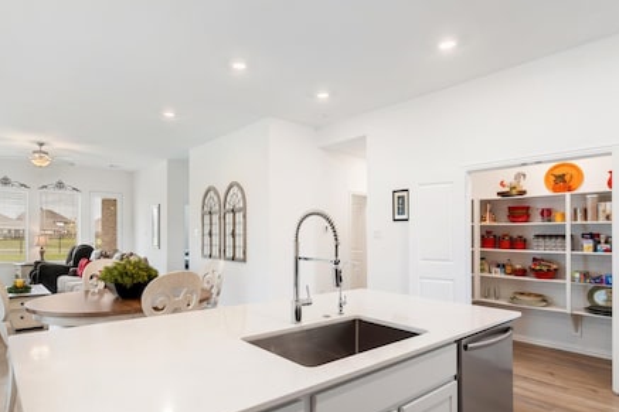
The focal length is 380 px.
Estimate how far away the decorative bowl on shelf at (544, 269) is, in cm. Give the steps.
Edge pixels: (529, 268), (559, 268)
Actual span ~ 35.7 cm
Span in the image = 559 - 529 = 30 px
Distance = focal length * actual span / span in the image = 380 * 35.7 / 30 = 452.2 cm
